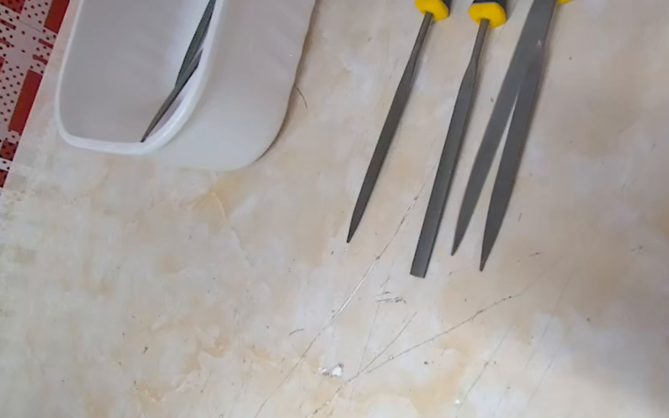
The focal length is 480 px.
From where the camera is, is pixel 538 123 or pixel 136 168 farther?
pixel 136 168

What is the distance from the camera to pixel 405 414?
0.674 feet

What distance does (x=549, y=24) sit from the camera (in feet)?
0.68

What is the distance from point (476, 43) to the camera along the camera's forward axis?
0.740 feet

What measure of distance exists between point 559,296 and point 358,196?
0.382 ft

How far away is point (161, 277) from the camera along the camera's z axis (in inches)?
13.90

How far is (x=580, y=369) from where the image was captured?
163 mm

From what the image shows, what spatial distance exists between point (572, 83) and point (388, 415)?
0.16 metres

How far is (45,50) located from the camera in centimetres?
63.4

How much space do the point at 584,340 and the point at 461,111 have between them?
0.366 feet

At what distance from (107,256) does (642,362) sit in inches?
15.00

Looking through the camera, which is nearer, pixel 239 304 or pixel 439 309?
pixel 439 309

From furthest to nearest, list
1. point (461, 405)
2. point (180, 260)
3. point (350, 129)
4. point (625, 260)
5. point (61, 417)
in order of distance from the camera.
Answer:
point (61, 417), point (180, 260), point (350, 129), point (461, 405), point (625, 260)

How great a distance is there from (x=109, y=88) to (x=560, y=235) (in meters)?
0.31

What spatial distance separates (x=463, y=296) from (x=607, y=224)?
0.07 m

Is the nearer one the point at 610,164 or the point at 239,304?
the point at 610,164

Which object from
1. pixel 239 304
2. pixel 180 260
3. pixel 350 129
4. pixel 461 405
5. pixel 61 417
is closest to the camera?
pixel 461 405

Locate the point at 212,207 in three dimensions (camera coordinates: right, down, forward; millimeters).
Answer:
(-76, 1, 335)

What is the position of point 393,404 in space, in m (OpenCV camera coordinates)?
(0.028, 0.084, 0.211)

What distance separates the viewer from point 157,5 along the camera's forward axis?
390 mm

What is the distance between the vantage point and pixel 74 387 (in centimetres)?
39.2

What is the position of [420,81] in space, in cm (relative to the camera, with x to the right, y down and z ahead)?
(4.6, -6.0, 25.1)

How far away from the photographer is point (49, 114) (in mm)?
553
